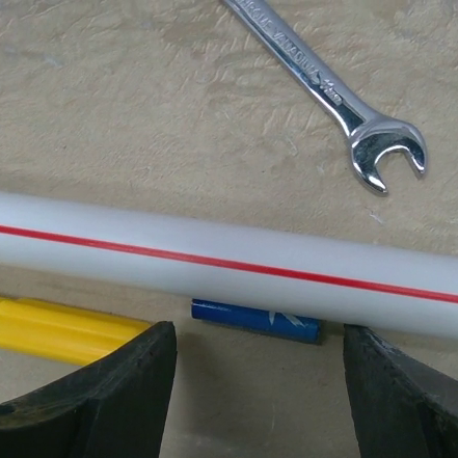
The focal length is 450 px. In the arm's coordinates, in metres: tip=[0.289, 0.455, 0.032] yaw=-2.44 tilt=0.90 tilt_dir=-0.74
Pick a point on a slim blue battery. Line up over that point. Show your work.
Slim blue battery: pixel (295, 327)
Spot straight below the gripper: (257, 335)
Error right in the image ≈ 0.013 m
Error up in the image ≈ 0.002 m
Image right, in the arm's axes = (cos(yaw), sin(yaw)) = (cos(-2.44), sin(-2.44)) = (-0.764, -0.645)
Image up, in the arm's axes = (-sin(yaw), cos(yaw)) = (0.645, -0.764)
Move = error right × image right + error up × image up = 0.013 × (-0.764, -0.645) + 0.002 × (0.645, -0.764) = (-0.009, -0.010) m
Goal = tip + move = (0.289, 0.455) + (-0.009, -0.010) = (0.280, 0.445) m
Distance to move = √((-0.009)² + (-0.010)²) = 0.013 m
Lined up to begin with (within 0.02 m)? 0.013 < 0.02, so yes
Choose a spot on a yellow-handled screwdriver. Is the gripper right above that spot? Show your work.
Yellow-handled screwdriver: pixel (45, 329)
Spot straight below the gripper: (257, 335)
Error right in the image ≈ -0.071 m
Error up in the image ≈ 0.001 m
Image right, in the arm's axes = (cos(yaw), sin(yaw)) = (cos(-2.44), sin(-2.44)) = (-0.764, -0.645)
Image up, in the arm's axes = (-sin(yaw), cos(yaw)) = (0.645, -0.764)
Move = error right × image right + error up × image up = -0.071 × (-0.764, -0.645) + 0.001 × (0.645, -0.764) = (0.055, 0.045) m
Goal = tip + move = (0.289, 0.455) + (0.055, 0.045) = (0.344, 0.500) m
Distance to move = √(0.055² + 0.045²) = 0.071 m
Lined up (within 0.02 m)? 0.071 ≥ 0.02, so no
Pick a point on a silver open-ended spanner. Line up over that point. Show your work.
Silver open-ended spanner: pixel (381, 134)
Spot straight below the gripper: (257, 335)
Error right in the image ≈ 0.041 m
Error up in the image ≈ 0.066 m
Image right, in the arm's axes = (cos(yaw), sin(yaw)) = (cos(-2.44), sin(-2.44)) = (-0.764, -0.645)
Image up, in the arm's axes = (-sin(yaw), cos(yaw)) = (0.645, -0.764)
Move = error right × image right + error up × image up = 0.041 × (-0.764, -0.645) + 0.066 × (0.645, -0.764) = (0.011, -0.077) m
Goal = tip + move = (0.289, 0.455) + (0.011, -0.077) = (0.300, 0.378) m
Distance to move = √(0.011² + (-0.077)²) = 0.078 m
Lined up to begin with (within 0.02 m)? 0.078 ≥ 0.02, so no
